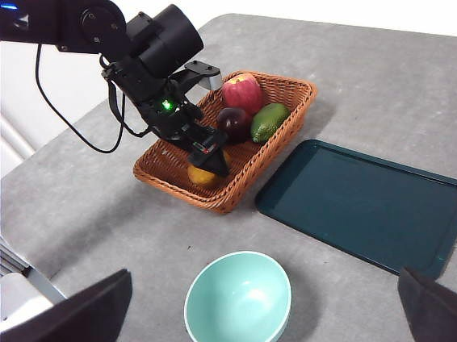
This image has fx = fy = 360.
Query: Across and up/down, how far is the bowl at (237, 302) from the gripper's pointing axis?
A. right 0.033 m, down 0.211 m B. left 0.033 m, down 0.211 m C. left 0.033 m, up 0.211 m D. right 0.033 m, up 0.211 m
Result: B
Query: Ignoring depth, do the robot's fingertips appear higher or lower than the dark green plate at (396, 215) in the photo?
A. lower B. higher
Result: A
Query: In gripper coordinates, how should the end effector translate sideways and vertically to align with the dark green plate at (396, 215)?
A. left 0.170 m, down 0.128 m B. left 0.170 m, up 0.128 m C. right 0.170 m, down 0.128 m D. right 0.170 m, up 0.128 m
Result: C
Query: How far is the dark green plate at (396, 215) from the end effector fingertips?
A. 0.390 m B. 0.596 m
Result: A
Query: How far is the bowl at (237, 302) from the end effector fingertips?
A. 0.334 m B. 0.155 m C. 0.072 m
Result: A
